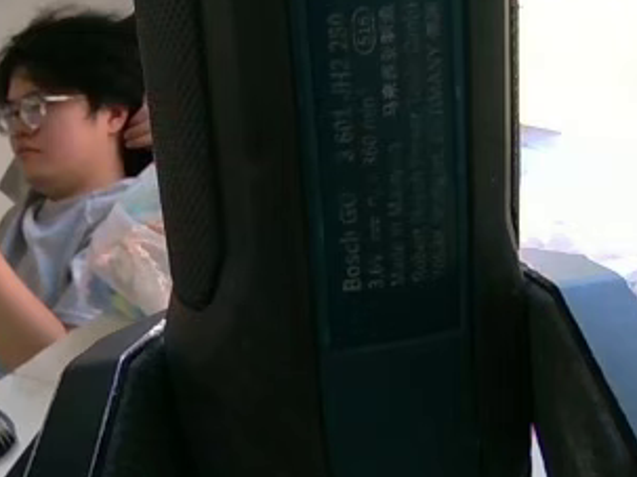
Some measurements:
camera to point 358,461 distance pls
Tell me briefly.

7.4 cm or so.

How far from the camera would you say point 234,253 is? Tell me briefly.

Close to 6.9 cm.

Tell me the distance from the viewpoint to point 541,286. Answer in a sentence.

The camera is 7.8 cm from point 541,286.

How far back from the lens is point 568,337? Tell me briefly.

Estimated at 7.0 cm.

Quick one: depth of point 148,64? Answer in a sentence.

The depth is 7.0 cm.

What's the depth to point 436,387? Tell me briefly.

About 7.4 cm.

